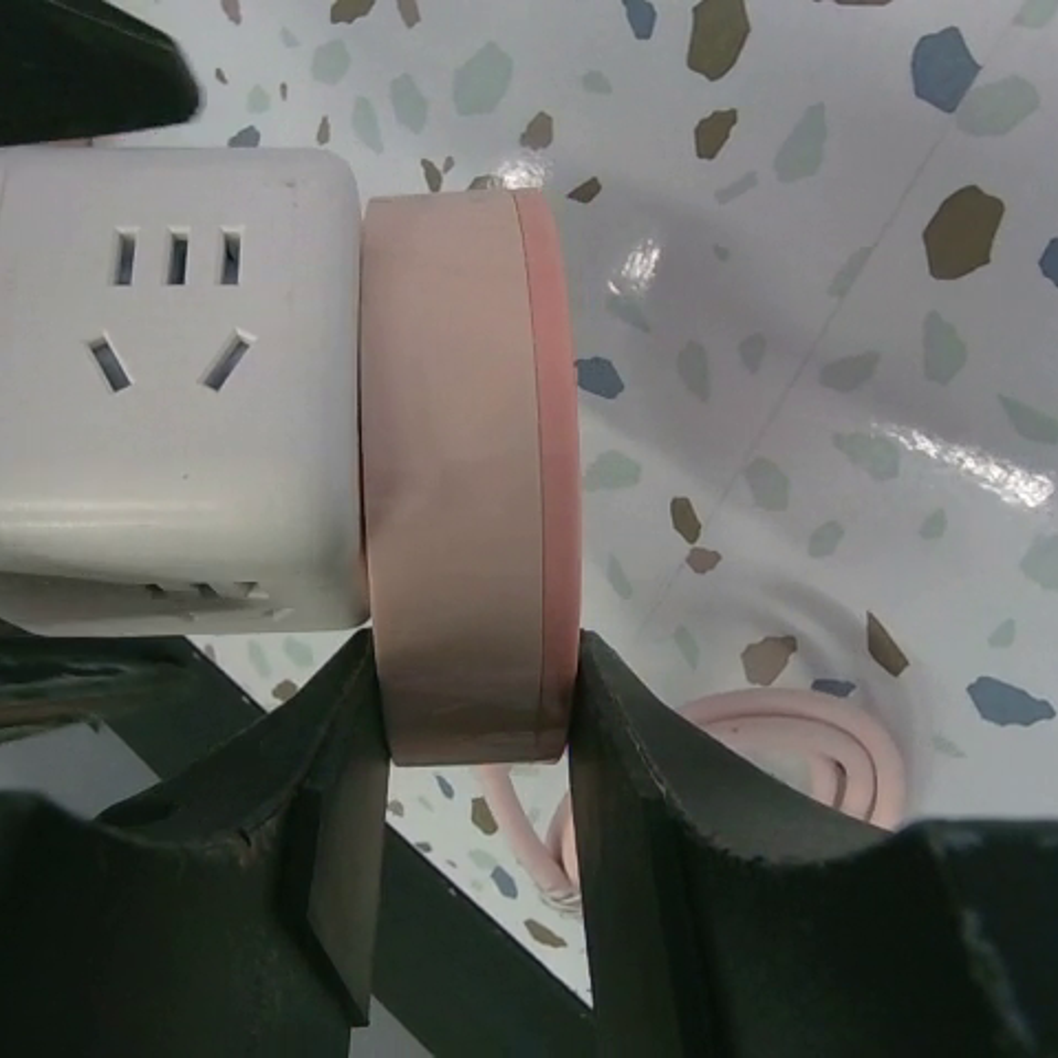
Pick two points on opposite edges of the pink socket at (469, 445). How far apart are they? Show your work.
Physical size ≈ 8.3 cm
Endpoints: (462, 195), (479, 761)
Size in pixels = √((479 - 462)² + (761 - 195)²) = 566 px
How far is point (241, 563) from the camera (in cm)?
10.0
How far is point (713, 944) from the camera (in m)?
0.06
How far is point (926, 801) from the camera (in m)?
0.23
